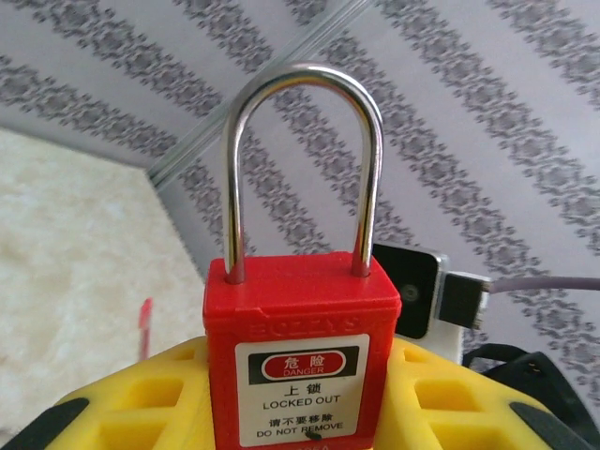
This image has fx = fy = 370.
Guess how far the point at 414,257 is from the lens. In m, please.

Depth: 0.175 metres.

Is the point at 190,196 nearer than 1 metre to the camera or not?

Yes.

